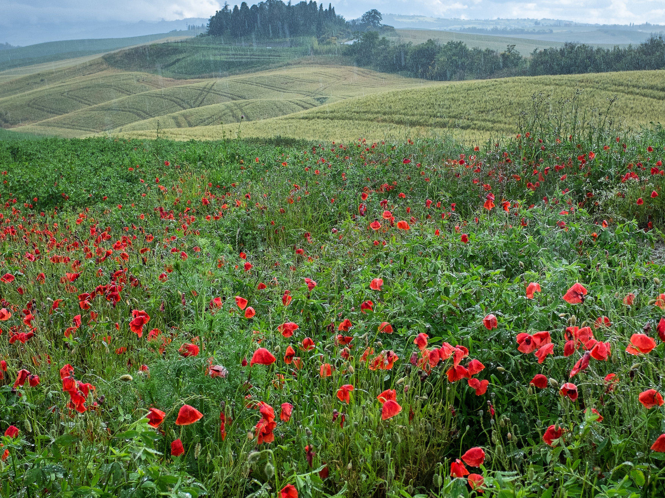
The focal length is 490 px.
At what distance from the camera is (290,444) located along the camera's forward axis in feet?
6.83

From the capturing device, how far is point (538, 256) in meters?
3.66

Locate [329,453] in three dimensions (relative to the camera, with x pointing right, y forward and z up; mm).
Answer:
(-10, 2015, -841)

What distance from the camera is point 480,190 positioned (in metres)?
6.73

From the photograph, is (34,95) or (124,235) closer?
(124,235)

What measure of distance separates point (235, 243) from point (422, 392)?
4155 mm

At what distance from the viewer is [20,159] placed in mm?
15777

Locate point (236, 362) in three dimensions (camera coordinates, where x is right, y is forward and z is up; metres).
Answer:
(-0.46, 2.37, -0.55)

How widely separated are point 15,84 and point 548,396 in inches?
3845

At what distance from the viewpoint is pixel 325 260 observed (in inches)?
173

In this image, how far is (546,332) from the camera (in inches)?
70.5

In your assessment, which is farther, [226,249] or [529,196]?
[529,196]

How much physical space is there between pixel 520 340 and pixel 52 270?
4.52 meters

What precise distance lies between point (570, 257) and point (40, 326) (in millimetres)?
4039

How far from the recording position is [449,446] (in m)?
2.32

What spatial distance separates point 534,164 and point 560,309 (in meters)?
5.23

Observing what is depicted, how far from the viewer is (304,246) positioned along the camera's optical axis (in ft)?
18.7

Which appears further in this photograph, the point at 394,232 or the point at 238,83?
the point at 238,83

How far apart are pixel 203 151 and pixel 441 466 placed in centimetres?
1378

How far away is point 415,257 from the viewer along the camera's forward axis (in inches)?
144

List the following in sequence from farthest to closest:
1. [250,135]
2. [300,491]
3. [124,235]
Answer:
[250,135] → [124,235] → [300,491]

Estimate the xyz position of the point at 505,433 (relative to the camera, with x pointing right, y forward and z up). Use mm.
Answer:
(835, 2332, -889)

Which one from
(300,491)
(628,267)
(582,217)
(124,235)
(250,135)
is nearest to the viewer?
(300,491)
